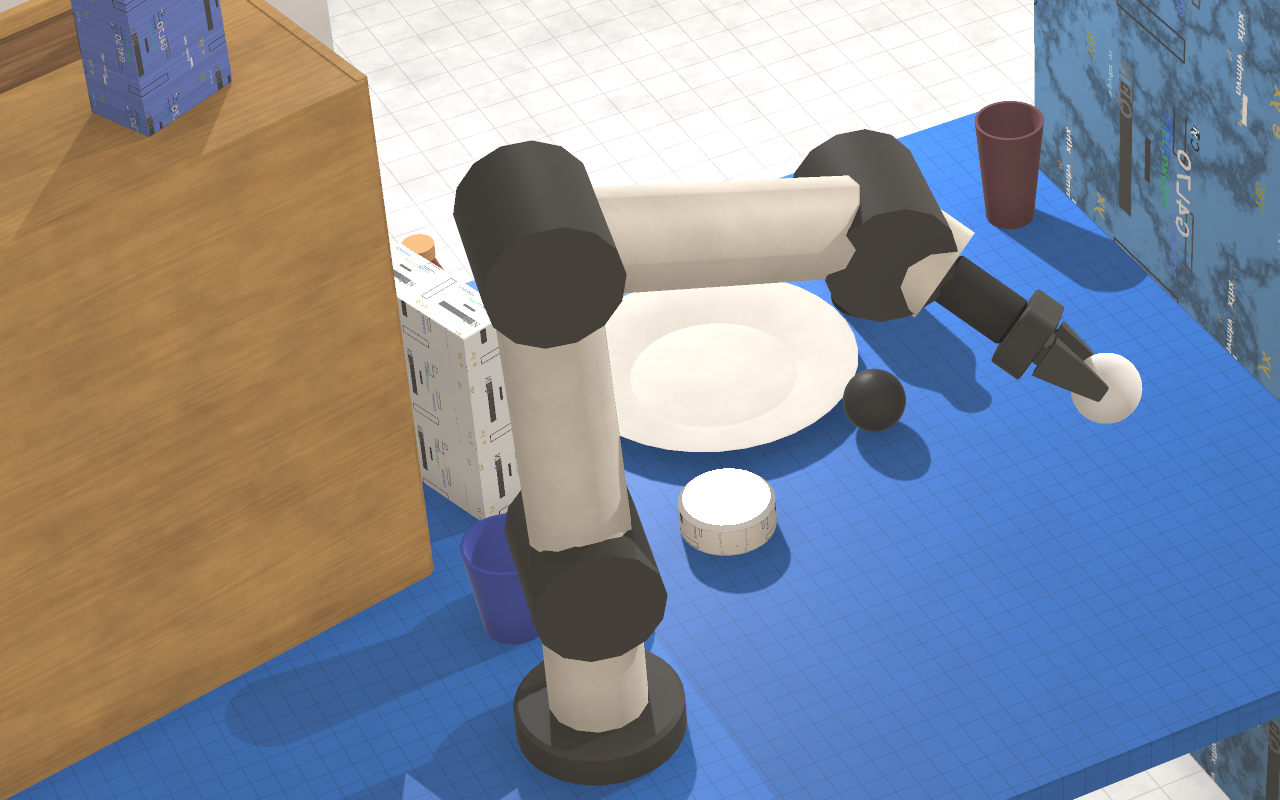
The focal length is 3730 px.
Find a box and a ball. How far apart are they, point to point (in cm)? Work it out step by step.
Box: at (455, 388), depth ≈ 321.2 cm
Ball: at (1117, 392), depth ≈ 294.9 cm
Difference across the image ≈ 53.6 cm
Depth difference = 321.2 - 294.9 = 26.3 cm
Total distance = √(difference across the image² + depth difference²) = √(53.6² + 26.3²) = 59.7 cm
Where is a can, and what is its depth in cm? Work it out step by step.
Position in the image: (727, 512)
Opposite edges: (679, 515), (775, 509)
Size in the image = √((775 - 679)² + (515 - 509)²) = 96 px
Real size ≈ 8.3 cm
Distance from the camera = focal length × real size / size in the image = 3730 × 8.3 / 96 = 322.5 cm
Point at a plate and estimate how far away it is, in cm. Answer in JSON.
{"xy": [726, 365], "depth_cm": 343.9}
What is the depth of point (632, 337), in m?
3.474
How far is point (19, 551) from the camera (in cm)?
293.8
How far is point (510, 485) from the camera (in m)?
3.288
